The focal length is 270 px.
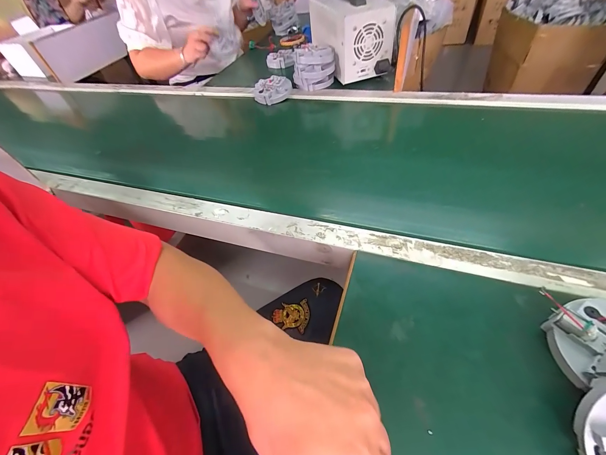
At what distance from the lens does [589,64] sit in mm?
1247

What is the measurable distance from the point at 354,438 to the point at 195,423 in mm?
334

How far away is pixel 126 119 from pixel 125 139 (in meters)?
0.125

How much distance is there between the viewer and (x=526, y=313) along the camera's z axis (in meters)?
0.292

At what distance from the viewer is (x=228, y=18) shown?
103.6 centimetres

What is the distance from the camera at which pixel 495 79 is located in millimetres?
1510

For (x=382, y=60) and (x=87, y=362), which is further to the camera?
(x=382, y=60)

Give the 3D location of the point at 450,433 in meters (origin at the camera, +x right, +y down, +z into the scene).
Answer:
(0.131, 0.183, 0.236)

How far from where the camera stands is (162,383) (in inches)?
16.06

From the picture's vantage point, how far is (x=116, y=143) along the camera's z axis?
51.21 inches

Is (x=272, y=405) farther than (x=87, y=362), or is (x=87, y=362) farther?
(x=87, y=362)

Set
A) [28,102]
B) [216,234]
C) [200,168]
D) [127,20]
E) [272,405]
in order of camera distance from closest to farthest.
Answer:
[272,405]
[216,234]
[127,20]
[200,168]
[28,102]

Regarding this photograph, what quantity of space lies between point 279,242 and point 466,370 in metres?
0.282

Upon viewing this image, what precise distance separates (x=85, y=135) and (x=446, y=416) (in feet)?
6.024

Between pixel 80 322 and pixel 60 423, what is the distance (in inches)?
3.08

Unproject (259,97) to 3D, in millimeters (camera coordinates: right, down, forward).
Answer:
(-116, -347, 712)

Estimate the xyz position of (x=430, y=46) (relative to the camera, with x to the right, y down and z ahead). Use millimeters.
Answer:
(620, -875, 1292)

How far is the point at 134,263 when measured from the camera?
0.270m

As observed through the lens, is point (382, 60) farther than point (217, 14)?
No

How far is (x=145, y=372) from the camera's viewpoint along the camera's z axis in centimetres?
41.4

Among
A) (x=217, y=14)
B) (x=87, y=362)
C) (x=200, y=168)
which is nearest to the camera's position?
(x=87, y=362)

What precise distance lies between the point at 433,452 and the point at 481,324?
5.32 inches

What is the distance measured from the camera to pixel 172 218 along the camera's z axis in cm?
49.3
